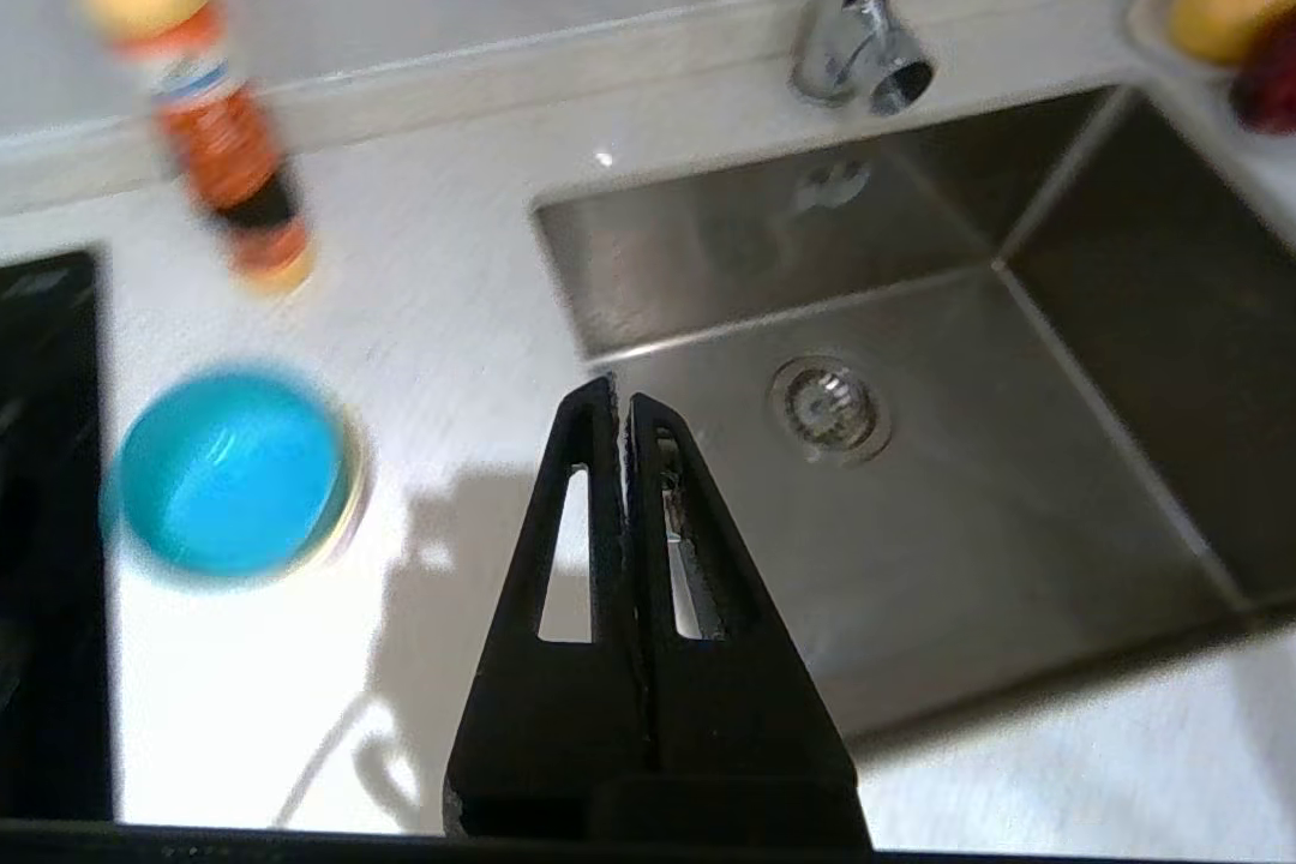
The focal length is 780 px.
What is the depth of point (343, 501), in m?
0.430
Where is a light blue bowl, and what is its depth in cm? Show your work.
Position in the image: (228, 484)
Edge pixels: (136, 424), (335, 523)
Size in pixels = √((335 - 136)² + (523 - 424)²) = 222 px
Real size ≈ 11.8 cm
Depth = focal length × real size / size in pixels = 780 × 11.8 / 222 = 41.5 cm
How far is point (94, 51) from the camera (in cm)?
50.8
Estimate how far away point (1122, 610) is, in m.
0.645
